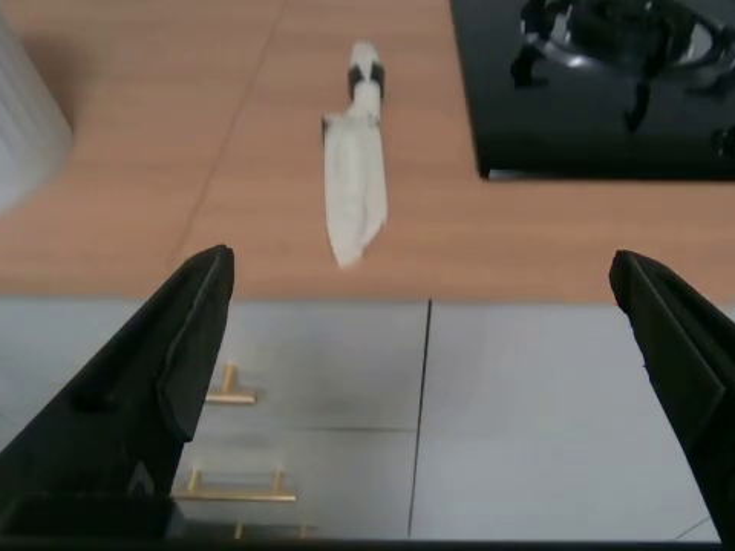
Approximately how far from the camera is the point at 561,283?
29.8cm

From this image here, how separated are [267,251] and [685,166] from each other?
30.7 centimetres

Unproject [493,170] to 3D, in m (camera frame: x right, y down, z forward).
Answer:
(0.090, -0.075, 0.353)

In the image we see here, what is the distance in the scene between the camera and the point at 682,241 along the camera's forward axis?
12.41 inches

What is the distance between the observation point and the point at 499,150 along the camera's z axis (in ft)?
1.200

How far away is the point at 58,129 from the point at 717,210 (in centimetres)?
47.0

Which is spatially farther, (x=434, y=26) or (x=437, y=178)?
(x=434, y=26)

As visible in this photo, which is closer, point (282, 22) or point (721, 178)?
point (721, 178)

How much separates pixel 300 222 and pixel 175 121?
0.507ft

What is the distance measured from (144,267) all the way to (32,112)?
0.149m

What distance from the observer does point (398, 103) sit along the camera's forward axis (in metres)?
0.407

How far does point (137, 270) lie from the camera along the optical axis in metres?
0.309

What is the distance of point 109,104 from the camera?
0.414 m

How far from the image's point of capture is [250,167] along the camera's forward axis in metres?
0.358

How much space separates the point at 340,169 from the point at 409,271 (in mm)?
90

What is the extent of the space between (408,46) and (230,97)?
6.81 inches

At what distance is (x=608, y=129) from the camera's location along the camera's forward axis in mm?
385

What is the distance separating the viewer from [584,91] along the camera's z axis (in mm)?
417

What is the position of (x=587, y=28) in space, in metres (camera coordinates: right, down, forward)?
(0.213, -0.240, 0.474)

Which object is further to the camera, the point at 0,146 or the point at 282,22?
the point at 282,22

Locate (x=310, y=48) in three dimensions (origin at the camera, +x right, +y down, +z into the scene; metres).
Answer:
(-0.054, -0.213, 0.470)
